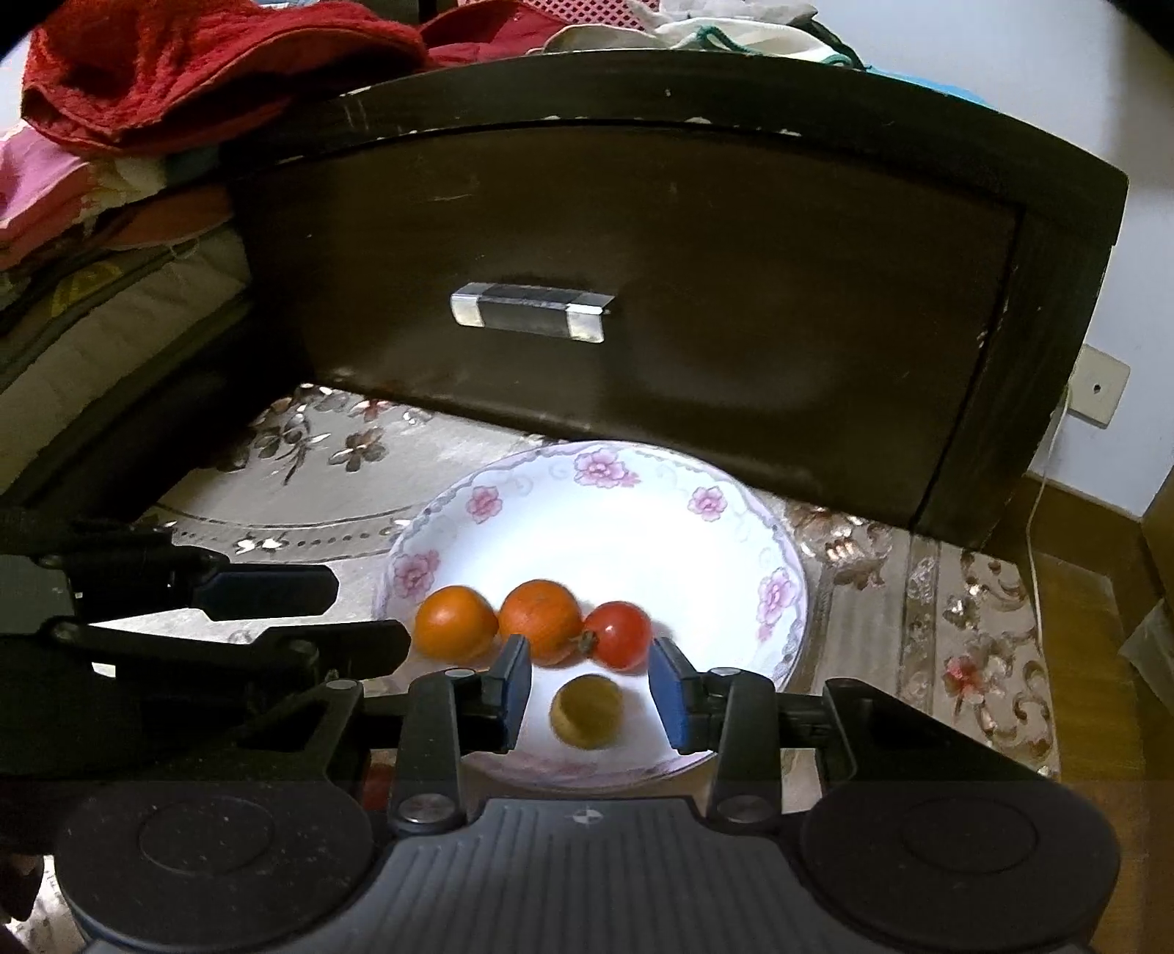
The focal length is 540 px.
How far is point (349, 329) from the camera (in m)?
0.351
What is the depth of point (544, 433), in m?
0.341
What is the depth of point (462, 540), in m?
0.265
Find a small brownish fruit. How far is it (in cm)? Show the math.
Location: (587, 710)
Opposite edges: (550, 704), (624, 719)
Size in pixels = √((624 − 550)² + (719 − 704)²) = 76 px
Actual size ≈ 2.7 cm
Depth = focal length × actual size ÷ size in pixels = 540 × 2.7 ÷ 76 = 19.2 cm
